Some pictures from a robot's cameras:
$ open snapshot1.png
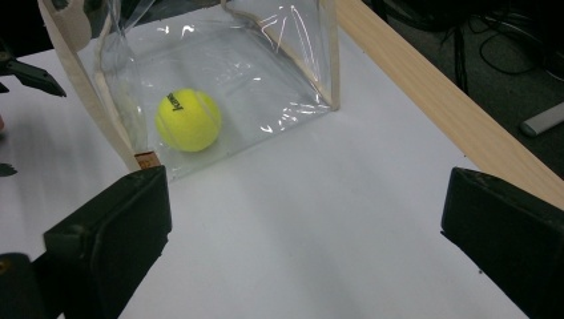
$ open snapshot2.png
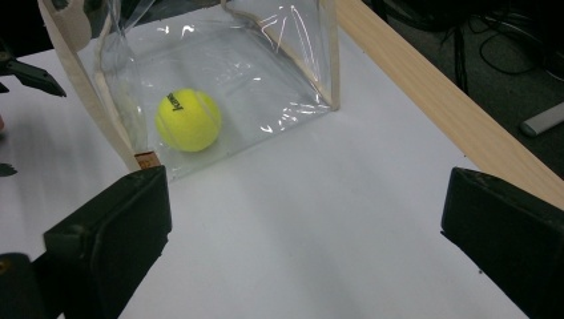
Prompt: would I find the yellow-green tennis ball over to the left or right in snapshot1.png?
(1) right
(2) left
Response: (2) left

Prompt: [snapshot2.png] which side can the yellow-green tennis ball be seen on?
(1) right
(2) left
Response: (2) left

